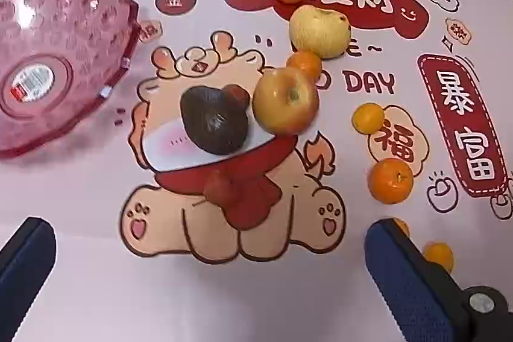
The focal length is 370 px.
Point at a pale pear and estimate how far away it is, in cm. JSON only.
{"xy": [320, 31], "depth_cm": 38.3}
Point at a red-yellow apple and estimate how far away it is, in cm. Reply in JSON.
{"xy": [285, 102], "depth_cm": 33.1}
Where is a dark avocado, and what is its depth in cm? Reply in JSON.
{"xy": [213, 122], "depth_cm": 32.2}
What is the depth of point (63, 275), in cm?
28.9
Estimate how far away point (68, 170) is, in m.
0.344
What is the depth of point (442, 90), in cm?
40.3
